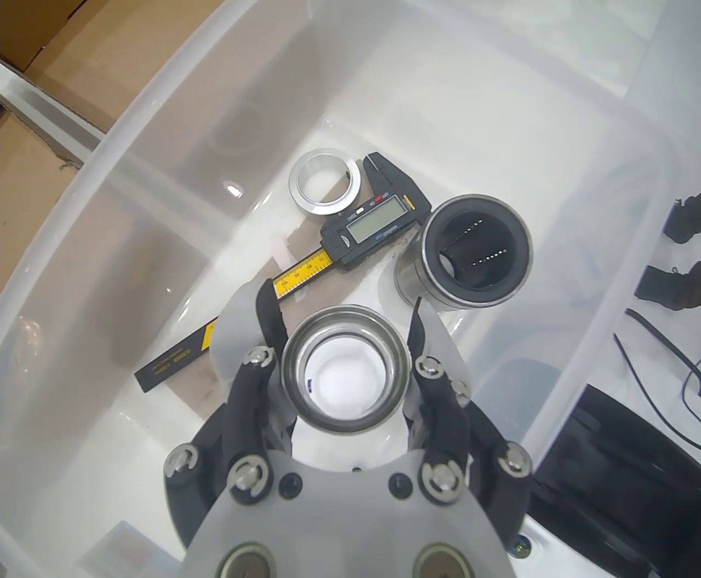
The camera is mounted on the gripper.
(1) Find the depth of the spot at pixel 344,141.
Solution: Roughly 19.7 cm.
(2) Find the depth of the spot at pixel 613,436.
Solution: Roughly 50.7 cm.
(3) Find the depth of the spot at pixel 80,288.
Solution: Roughly 10.8 cm.
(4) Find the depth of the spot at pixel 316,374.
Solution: Roughly 9.4 cm.
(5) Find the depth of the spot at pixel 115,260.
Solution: Roughly 11.7 cm.
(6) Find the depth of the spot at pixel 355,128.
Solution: Roughly 19.8 cm.
